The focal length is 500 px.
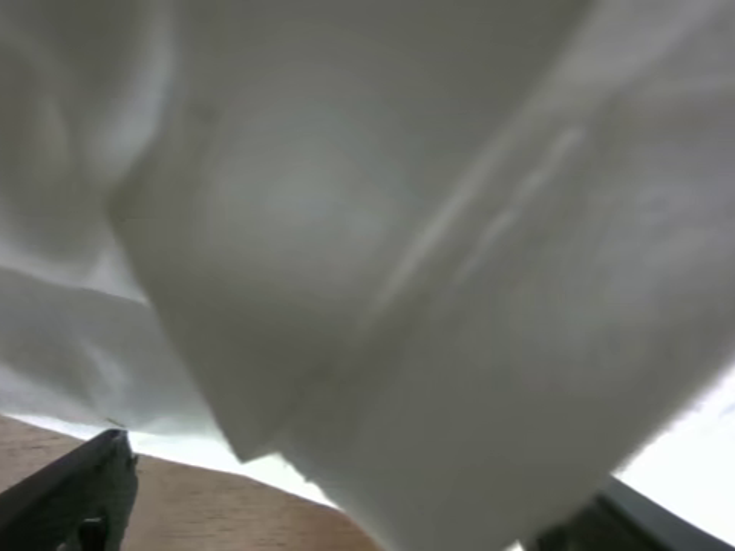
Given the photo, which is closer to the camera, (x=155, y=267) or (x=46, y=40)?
(x=46, y=40)

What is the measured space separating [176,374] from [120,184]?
0.047 m

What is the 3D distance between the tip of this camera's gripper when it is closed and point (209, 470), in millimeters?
45

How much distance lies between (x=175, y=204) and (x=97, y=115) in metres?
0.021

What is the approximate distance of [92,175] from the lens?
3.59 inches

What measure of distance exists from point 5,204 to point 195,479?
0.261 ft

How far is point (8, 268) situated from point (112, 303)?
2.5 centimetres

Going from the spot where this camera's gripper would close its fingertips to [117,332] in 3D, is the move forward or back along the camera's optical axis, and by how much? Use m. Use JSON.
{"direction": "forward", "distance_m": 0.018}

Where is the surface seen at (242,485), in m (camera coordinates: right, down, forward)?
(-0.032, 0.054, 0.125)

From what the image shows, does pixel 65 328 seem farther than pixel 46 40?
Yes

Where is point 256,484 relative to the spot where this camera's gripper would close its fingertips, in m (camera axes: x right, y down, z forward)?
(-0.019, 0.019, 0.030)

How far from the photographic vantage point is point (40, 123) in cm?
8.6

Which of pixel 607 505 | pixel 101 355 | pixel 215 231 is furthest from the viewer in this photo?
pixel 101 355

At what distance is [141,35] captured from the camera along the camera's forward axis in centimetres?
7.7

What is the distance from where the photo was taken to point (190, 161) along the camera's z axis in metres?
0.088

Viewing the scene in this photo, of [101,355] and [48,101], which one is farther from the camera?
[101,355]

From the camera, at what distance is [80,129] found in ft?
0.284

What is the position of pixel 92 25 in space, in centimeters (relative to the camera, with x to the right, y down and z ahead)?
(-4.4, -4.0, 7.5)

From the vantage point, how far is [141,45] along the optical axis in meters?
0.077

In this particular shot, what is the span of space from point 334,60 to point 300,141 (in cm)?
1.4

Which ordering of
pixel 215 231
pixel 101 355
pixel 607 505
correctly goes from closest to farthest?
pixel 607 505 < pixel 215 231 < pixel 101 355

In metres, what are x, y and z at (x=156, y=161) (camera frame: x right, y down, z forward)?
(-0.039, -0.021, 0.089)

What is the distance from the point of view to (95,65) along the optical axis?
7.9 cm

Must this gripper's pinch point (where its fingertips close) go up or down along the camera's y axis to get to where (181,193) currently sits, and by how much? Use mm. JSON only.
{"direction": "up", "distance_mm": 50}

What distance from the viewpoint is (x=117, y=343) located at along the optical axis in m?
0.113

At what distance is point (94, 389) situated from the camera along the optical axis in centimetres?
11.9
